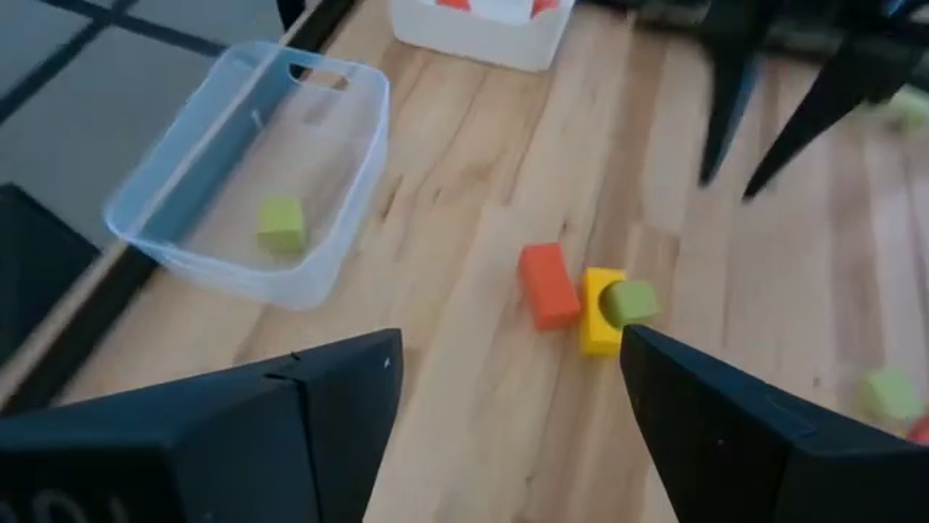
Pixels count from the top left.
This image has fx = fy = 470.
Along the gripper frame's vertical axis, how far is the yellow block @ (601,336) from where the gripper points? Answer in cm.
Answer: Shift 10.9 centimeters down.
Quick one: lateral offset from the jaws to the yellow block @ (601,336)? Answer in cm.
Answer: Something like 8.6 centimeters to the right.
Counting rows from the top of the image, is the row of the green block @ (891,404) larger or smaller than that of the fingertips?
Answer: The row number is larger for the green block @ (891,404).
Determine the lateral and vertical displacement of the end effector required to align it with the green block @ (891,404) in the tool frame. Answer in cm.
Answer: Shift 30.4 centimeters to the right and 15.9 centimeters down.
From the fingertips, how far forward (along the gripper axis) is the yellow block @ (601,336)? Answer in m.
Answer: Around 0.209 meters to go.
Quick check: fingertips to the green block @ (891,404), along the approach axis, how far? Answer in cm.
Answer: Around 19.5 centimeters to go.
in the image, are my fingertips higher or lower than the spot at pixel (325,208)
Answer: The fingertips are lower in the image.
